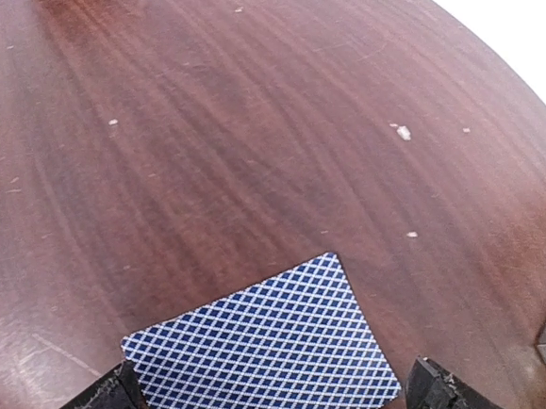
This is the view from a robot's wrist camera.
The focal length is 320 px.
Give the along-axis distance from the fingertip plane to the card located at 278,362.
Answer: 0.011 meters.
